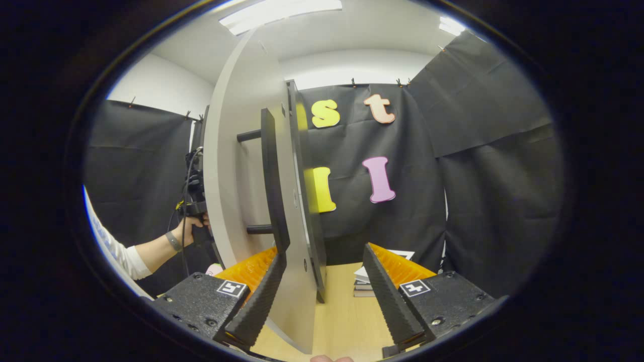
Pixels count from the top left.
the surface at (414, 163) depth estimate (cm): 89
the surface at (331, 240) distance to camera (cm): 93
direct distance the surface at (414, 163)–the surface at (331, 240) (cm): 76
